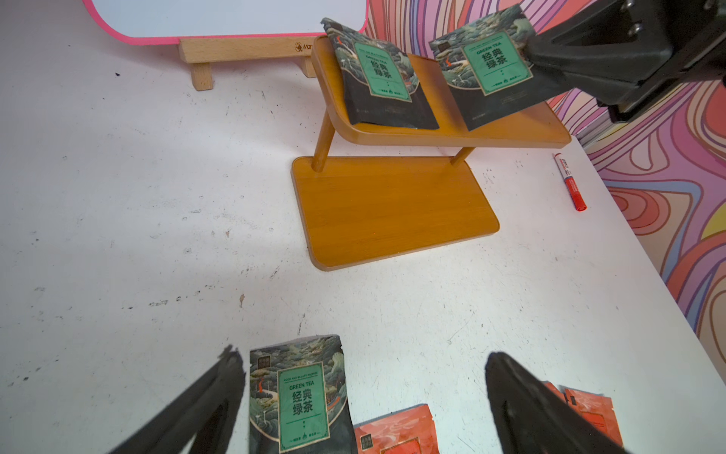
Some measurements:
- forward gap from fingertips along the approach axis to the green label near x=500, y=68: 16.6 cm
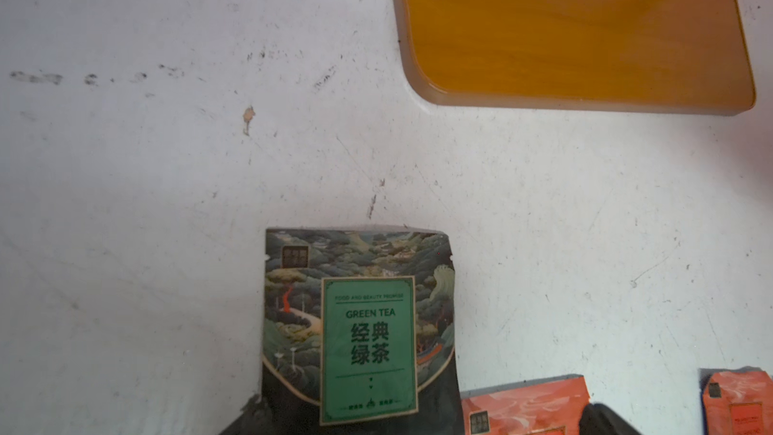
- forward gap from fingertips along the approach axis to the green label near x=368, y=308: 4.3 cm
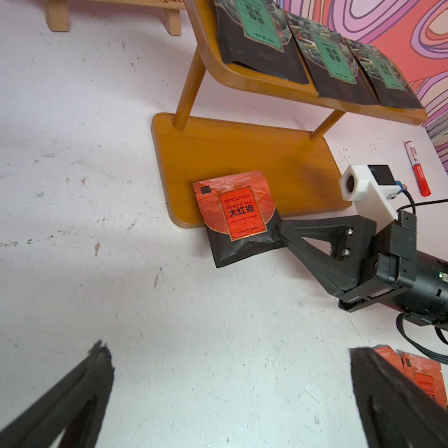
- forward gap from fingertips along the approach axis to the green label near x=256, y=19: 15.5 cm
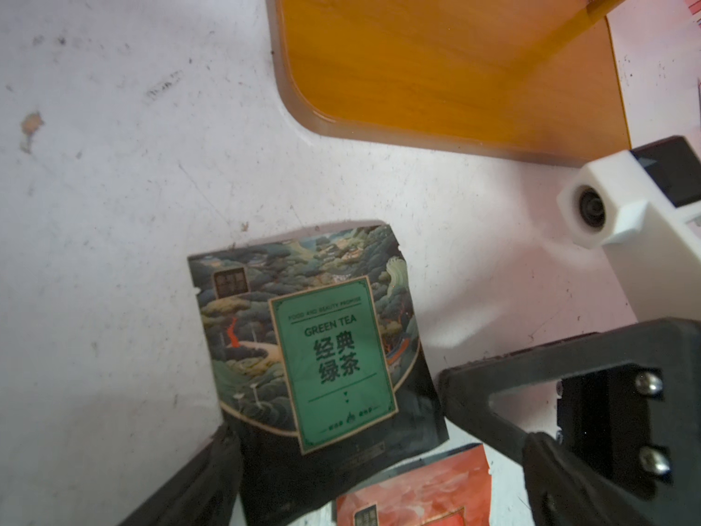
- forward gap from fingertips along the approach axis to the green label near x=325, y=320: 3.1 cm
